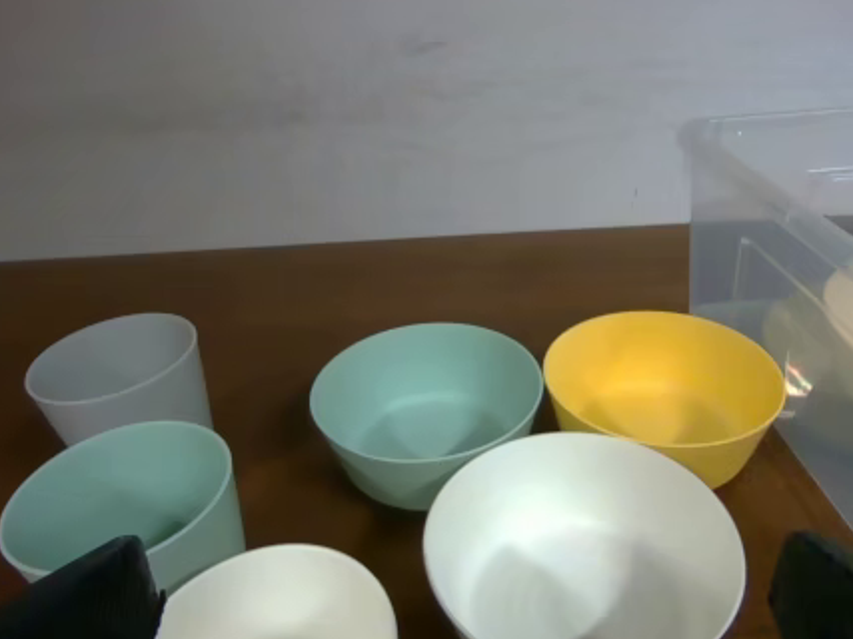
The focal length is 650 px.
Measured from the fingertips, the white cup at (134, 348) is 30.3 cm away.
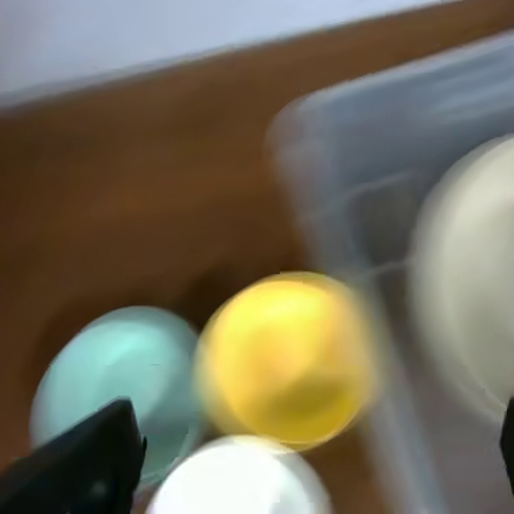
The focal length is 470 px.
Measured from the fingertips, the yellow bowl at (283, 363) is 28.6 cm away.
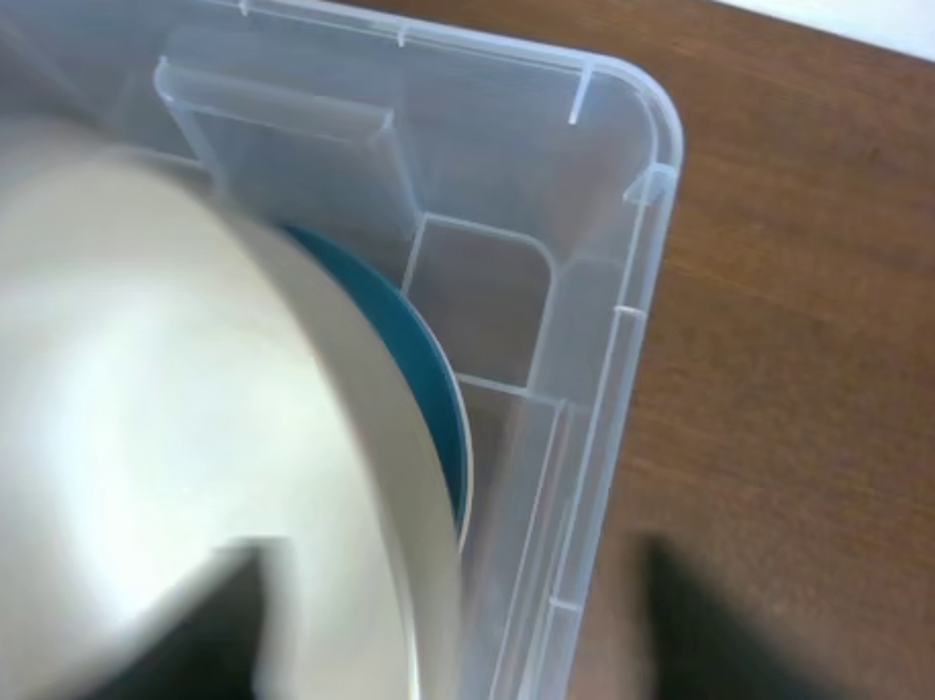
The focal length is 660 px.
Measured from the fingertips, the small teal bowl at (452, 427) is 16.2 cm away.
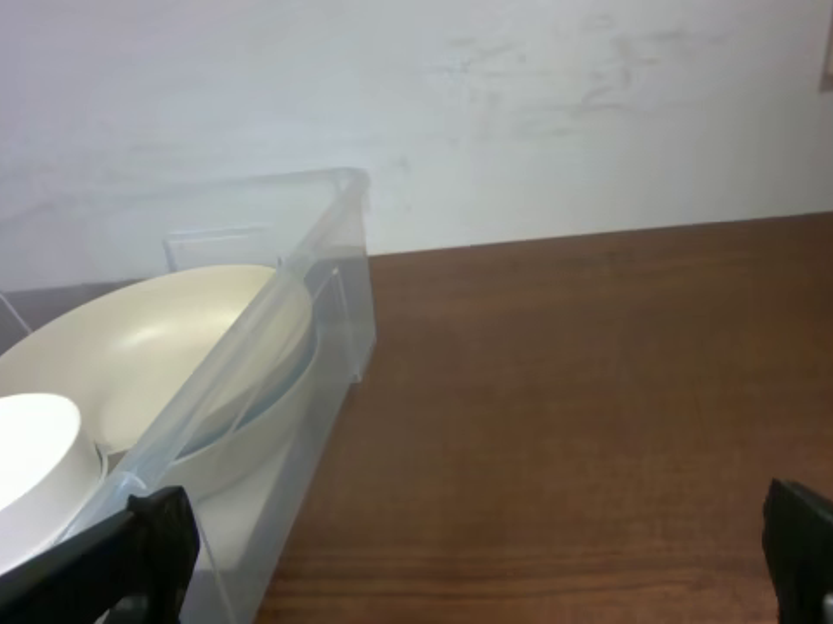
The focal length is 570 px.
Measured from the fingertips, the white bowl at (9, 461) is 18.4 cm away.
